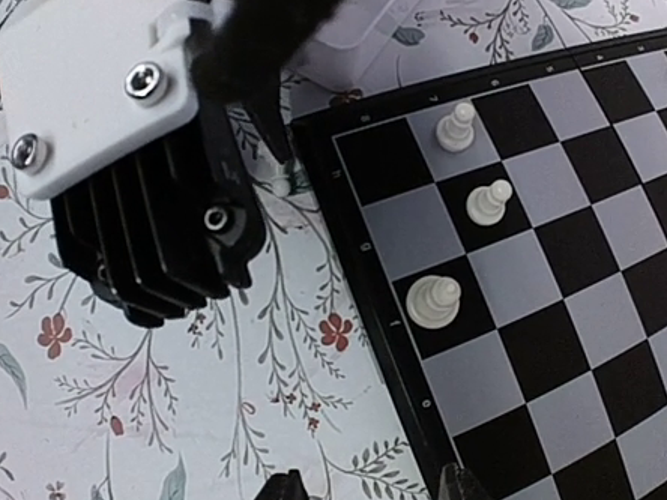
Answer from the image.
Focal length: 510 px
Q1. How far from the camera would you say the surface at x=98, y=418 is? (in cm) Roughly is fine. Write numbers in words.
A1. nineteen centimetres

Q2. Next: the surface at x=637, y=27 or the surface at x=615, y=400, which is closer to the camera?
A2. the surface at x=615, y=400

Q3. Has the surface at x=516, y=368 got more than 9 centimetres of space between it and the camera? (yes/no)
A3. yes

